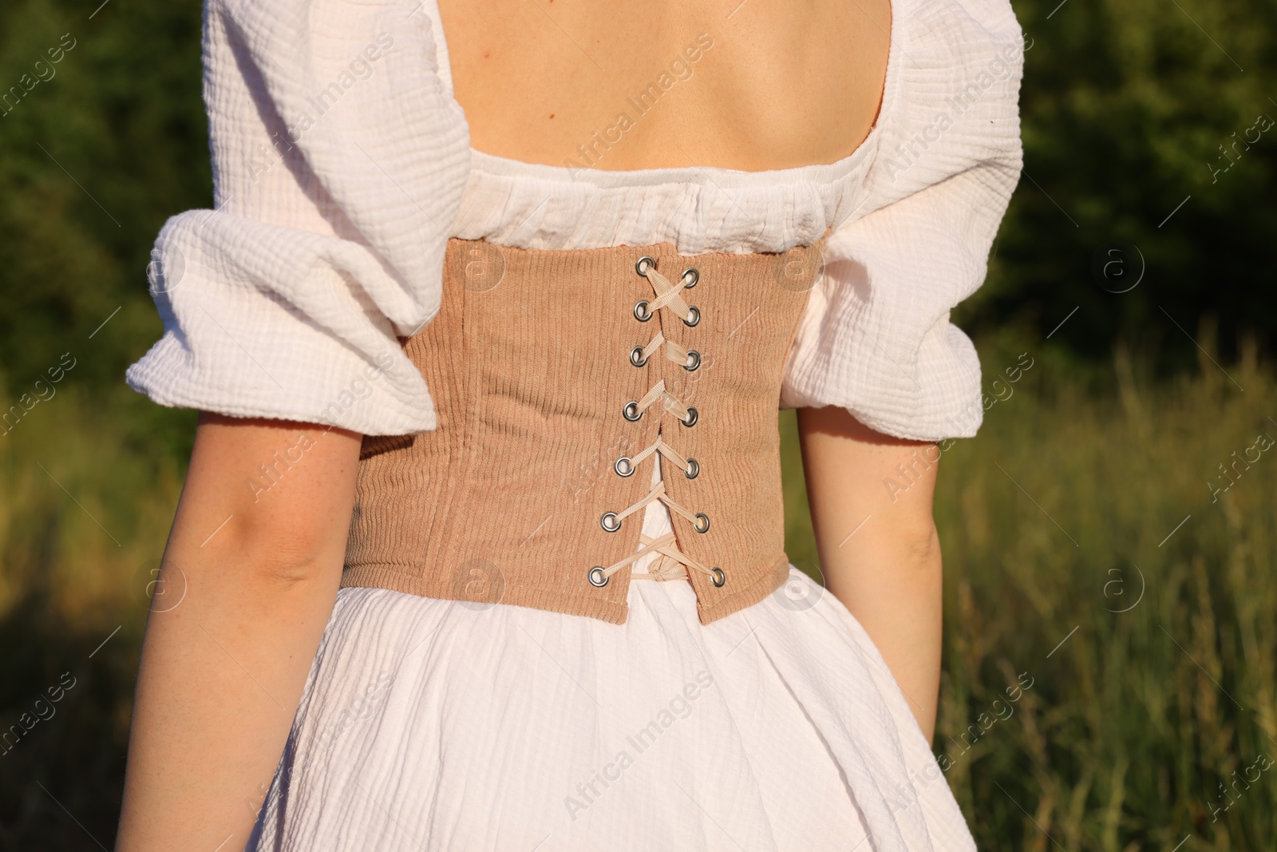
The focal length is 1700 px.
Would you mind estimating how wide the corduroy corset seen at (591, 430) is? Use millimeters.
Something like 310 millimeters.
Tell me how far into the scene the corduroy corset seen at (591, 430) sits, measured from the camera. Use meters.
Roughly 0.973 meters from the viewpoint.
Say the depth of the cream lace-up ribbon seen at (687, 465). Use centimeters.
Depth: 100.6 centimeters.
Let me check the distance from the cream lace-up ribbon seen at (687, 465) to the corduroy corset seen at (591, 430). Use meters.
That's roughly 0.068 meters.
